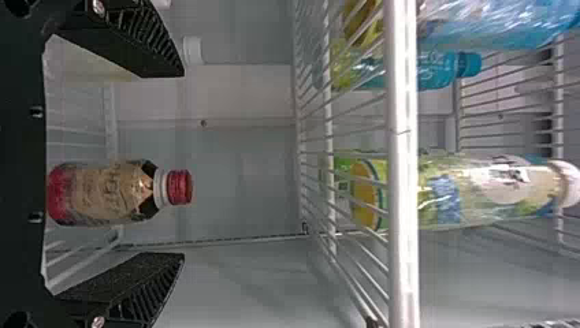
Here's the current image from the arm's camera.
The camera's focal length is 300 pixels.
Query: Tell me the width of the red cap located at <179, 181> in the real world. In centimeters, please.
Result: 2.5 cm
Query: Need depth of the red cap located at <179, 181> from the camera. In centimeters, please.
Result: 30.5 cm
